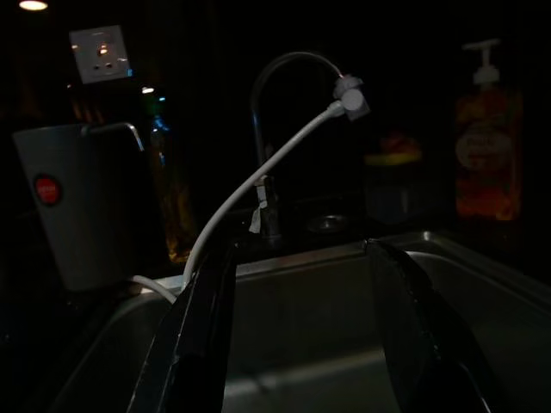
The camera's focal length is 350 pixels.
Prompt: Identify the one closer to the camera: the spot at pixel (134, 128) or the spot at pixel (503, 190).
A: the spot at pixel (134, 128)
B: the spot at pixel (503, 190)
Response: A: the spot at pixel (134, 128)

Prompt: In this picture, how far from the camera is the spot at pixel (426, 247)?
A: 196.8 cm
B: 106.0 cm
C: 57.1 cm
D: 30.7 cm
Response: C: 57.1 cm

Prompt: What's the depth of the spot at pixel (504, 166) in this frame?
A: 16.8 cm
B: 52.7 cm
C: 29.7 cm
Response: B: 52.7 cm

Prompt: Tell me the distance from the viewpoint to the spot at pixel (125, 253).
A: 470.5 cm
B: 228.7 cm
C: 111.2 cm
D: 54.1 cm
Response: D: 54.1 cm

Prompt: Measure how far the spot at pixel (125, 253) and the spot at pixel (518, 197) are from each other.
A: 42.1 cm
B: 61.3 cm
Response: B: 61.3 cm

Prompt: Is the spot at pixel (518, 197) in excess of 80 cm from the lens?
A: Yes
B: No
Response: B: No

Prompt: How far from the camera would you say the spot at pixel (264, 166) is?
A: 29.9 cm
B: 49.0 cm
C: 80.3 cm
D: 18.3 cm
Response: B: 49.0 cm

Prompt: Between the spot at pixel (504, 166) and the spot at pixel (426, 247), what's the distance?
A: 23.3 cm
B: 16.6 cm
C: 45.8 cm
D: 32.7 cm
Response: B: 16.6 cm

